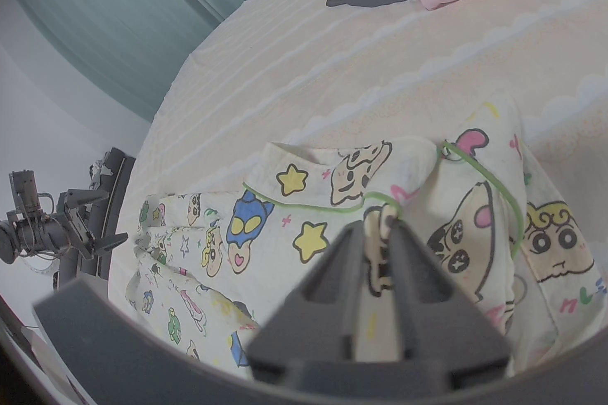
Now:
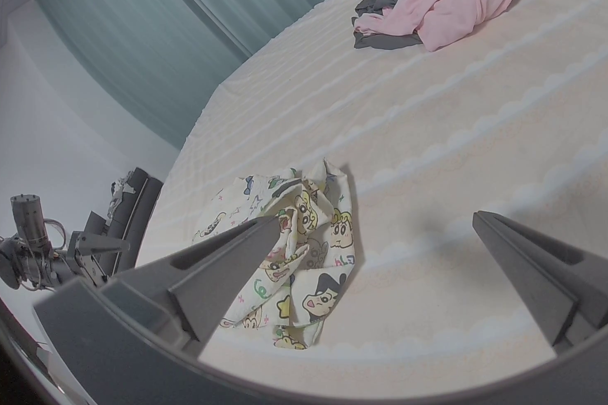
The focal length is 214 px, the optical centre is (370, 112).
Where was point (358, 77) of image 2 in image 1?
[327, 43]
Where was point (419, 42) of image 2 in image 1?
out of view
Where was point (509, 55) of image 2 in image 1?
[548, 23]
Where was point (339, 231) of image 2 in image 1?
hidden
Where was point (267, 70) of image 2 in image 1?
[233, 37]
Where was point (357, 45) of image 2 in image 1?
[330, 2]
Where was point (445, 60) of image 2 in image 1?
[451, 22]
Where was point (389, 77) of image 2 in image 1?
[368, 43]
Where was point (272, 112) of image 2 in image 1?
[227, 88]
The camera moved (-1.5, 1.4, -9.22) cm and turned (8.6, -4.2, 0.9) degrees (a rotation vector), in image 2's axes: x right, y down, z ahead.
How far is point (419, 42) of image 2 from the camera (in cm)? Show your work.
Same point in image 1: out of view, so can't triangulate
Depth ≈ 33.3 cm
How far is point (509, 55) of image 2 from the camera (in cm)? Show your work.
Same point in image 1: (548, 23)
Lens distortion: too large to triangulate
Depth ≈ 22.3 cm
